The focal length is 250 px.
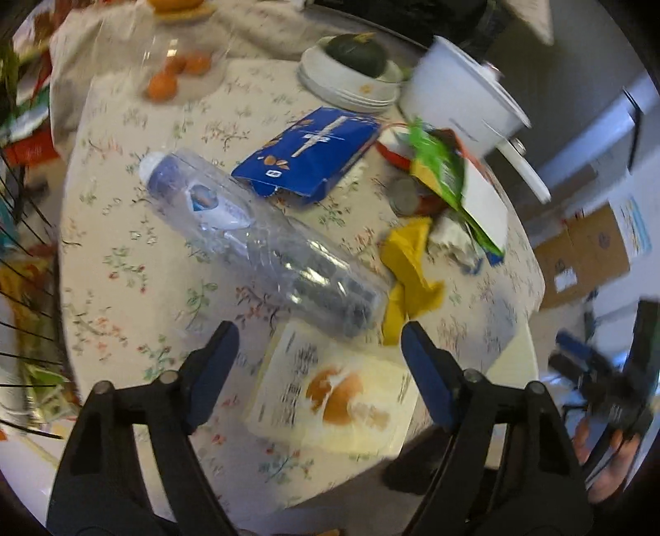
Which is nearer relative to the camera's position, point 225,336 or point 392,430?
point 225,336

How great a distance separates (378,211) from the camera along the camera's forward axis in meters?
0.290

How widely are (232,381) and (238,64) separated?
454 millimetres

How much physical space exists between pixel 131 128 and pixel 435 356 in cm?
35.2

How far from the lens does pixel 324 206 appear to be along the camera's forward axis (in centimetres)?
26.3

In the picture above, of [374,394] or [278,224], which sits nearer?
[278,224]

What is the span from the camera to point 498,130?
31.2 cm

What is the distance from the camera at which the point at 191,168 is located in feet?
0.550

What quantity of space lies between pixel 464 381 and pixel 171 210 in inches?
8.78

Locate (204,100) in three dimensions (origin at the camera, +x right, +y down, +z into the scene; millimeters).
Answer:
(-152, -211, 261)

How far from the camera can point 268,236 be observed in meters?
0.167

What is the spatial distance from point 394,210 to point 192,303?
0.245 metres

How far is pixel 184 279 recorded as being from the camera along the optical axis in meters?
0.185

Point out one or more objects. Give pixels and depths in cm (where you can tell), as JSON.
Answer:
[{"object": "dark green squash", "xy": [357, 51], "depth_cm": 27.2}, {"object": "crushed clear plastic bottle", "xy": [256, 231]}, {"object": "crumpled yellow wrapper", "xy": [408, 264], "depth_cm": 22.3}, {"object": "opened blue carton", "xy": [309, 152], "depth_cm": 22.3}, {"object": "white lidded pot", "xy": [462, 99], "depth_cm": 29.5}, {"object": "small round tin", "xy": [406, 196], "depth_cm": 27.4}]

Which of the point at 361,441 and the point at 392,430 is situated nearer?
the point at 361,441

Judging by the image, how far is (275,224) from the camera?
0.172 meters

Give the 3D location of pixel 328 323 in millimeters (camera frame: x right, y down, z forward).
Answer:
(6, 45, 176)

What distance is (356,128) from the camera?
25.9 centimetres
